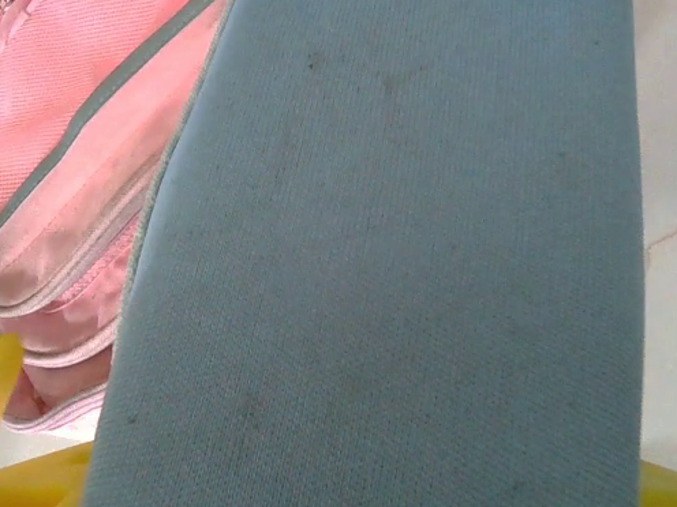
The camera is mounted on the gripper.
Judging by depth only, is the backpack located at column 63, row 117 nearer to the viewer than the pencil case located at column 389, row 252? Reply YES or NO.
NO.
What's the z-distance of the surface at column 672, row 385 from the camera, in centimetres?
Looks like 20.7 centimetres.
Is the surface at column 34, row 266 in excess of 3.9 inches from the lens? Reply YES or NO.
YES.
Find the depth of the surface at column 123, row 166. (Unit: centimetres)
It's roughly 22.7 centimetres from the lens.
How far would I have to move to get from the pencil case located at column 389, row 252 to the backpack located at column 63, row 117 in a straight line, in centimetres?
Just about 24.6 centimetres.
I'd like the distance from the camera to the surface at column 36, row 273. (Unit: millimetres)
Roughly 238 millimetres from the viewpoint.
